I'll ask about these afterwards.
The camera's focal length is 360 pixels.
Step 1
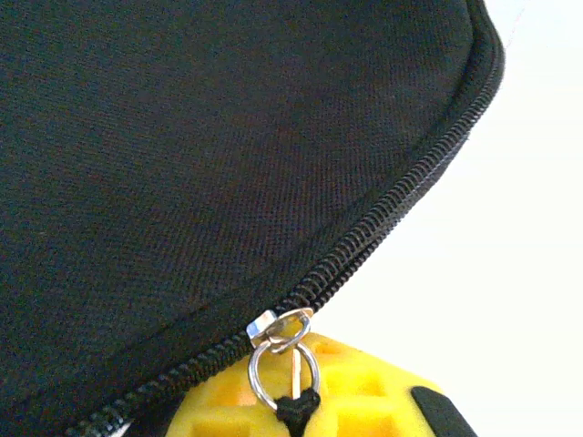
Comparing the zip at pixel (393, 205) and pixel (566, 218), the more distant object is pixel (566, 218).
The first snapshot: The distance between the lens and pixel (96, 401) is 6.7 cm.
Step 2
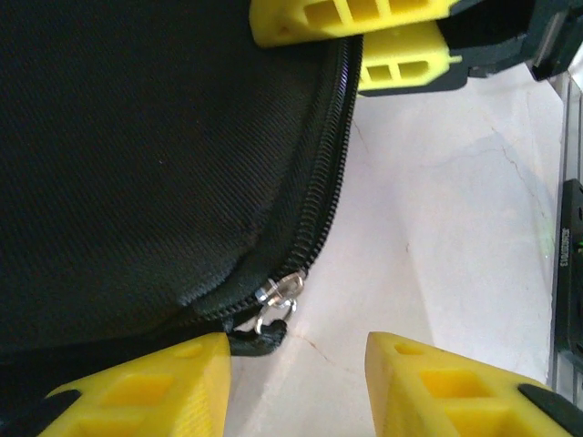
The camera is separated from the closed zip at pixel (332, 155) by 10.2 cm.
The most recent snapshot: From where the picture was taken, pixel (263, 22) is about 10.7 cm away.
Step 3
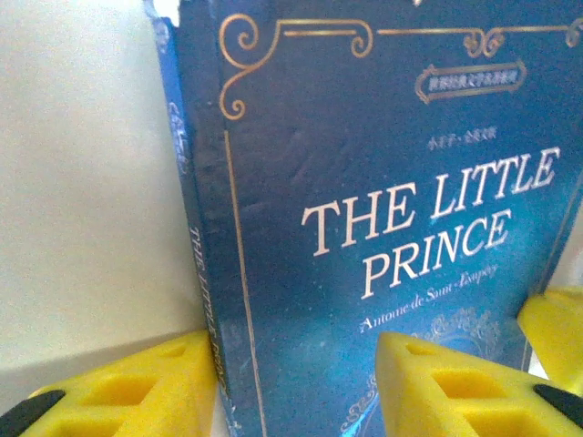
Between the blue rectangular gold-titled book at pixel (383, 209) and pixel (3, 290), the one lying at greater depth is the blue rectangular gold-titled book at pixel (383, 209).
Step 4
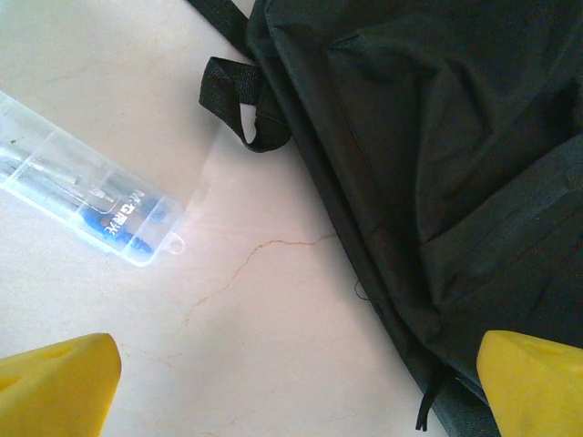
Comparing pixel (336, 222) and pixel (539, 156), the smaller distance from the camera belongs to pixel (336, 222).
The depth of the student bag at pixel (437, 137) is 21.4 cm.
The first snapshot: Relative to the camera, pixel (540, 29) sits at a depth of 27.7 cm.
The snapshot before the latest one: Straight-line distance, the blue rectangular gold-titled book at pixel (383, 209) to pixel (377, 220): 0.3 cm.
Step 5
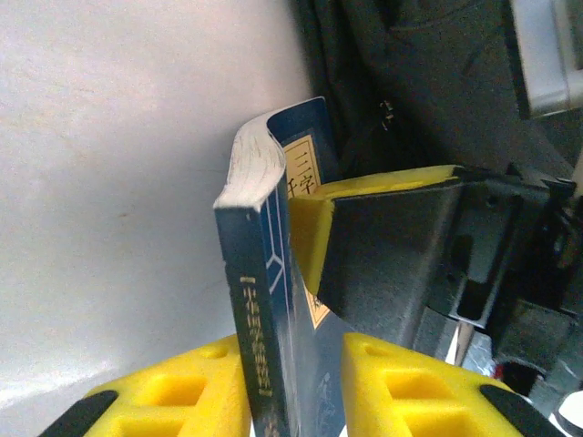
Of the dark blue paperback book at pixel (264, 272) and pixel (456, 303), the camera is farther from pixel (456, 303).
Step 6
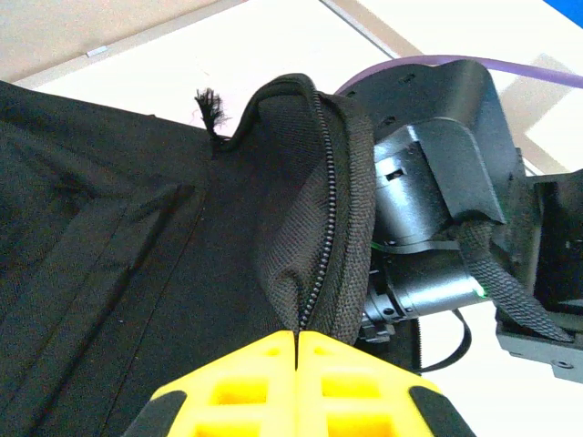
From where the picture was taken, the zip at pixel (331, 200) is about 11.3 cm away.
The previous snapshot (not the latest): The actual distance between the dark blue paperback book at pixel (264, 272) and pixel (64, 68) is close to 8.7 cm.
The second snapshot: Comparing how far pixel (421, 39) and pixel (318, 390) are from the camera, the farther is pixel (318, 390).
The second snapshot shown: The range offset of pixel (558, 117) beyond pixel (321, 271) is 25.4 cm.
